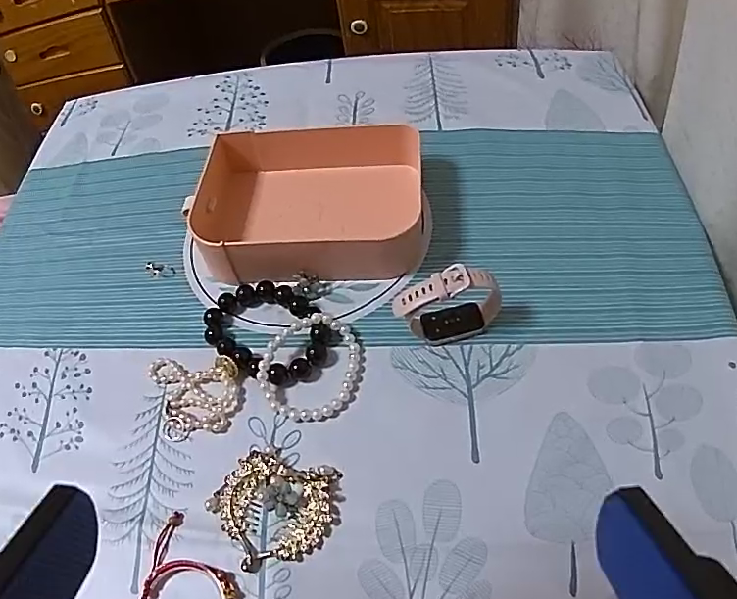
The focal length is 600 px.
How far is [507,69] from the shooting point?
0.595m

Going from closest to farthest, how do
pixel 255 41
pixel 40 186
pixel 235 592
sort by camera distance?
pixel 235 592, pixel 40 186, pixel 255 41

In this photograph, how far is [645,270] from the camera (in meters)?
0.430

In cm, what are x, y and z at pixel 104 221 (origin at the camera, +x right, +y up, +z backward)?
(-24.7, 7.5, -52.2)

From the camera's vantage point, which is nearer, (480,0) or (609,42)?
(609,42)

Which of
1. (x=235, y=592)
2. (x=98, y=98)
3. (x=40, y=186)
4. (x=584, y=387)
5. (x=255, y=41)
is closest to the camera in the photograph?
(x=235, y=592)

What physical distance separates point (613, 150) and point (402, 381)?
0.302m

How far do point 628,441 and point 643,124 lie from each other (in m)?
0.333

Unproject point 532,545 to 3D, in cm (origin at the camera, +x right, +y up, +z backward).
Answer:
(9.8, -14.5, -32.4)

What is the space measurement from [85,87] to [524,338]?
4.177ft

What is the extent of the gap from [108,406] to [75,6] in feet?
3.524

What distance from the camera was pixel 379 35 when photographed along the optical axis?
1143 mm

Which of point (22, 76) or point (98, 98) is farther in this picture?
point (22, 76)

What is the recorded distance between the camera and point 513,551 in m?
0.324

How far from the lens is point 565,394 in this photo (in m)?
0.380

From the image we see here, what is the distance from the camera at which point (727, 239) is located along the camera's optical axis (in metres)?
0.425

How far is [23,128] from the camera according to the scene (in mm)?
1381

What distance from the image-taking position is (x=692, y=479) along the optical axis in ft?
1.093

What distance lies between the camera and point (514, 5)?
3.499ft

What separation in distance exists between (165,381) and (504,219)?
291 mm

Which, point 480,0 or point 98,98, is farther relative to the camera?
point 480,0

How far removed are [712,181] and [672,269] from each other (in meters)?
0.088

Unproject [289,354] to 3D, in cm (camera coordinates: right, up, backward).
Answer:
(-5.5, -3.9, -41.8)
